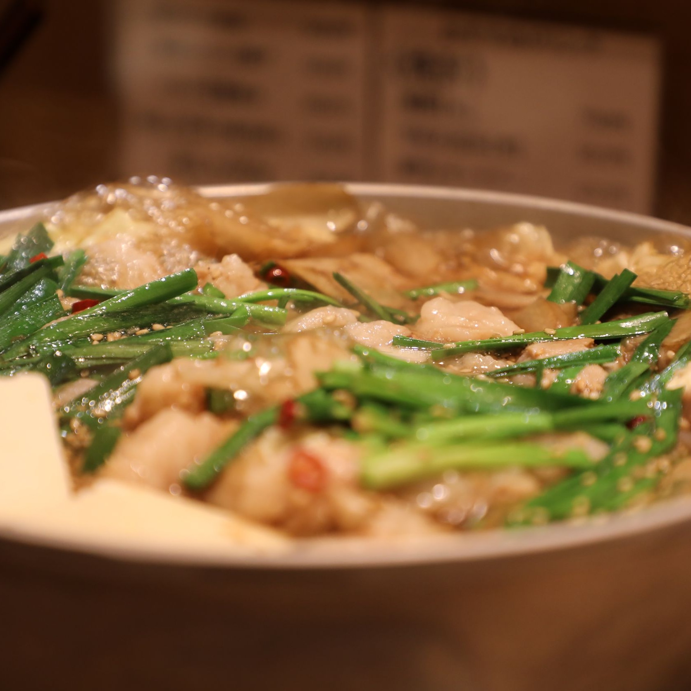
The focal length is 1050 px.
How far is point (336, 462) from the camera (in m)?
0.19
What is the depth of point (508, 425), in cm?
20.1
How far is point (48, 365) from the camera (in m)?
0.24
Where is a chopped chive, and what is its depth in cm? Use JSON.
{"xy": [540, 337], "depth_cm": 25.8}
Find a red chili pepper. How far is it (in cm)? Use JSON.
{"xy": [307, 471], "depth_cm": 19.2}
